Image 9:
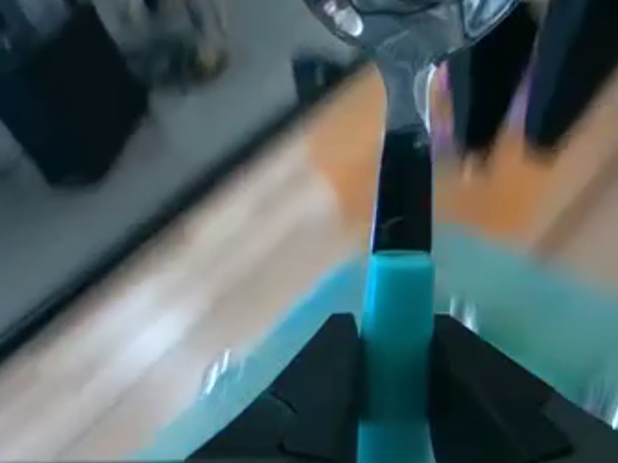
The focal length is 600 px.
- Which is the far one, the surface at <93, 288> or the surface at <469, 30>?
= surface at <93, 288>
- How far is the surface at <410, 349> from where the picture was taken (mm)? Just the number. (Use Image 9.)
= 95
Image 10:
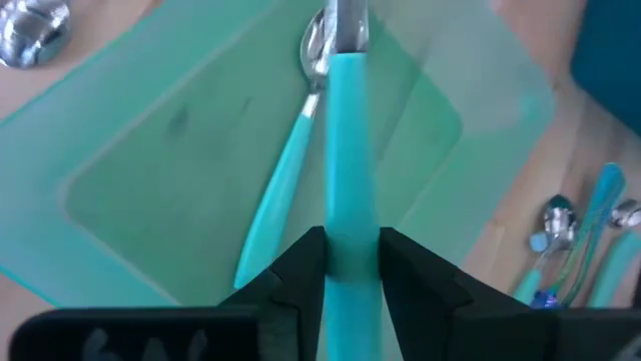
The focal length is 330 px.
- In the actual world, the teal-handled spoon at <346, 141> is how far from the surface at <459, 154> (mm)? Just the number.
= 185
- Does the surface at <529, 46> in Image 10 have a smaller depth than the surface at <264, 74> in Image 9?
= Yes.
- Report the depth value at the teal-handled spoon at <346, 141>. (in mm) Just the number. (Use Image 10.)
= 107
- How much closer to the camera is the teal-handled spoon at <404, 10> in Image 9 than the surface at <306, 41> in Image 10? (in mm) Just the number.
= 106
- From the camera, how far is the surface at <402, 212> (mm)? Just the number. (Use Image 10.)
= 238
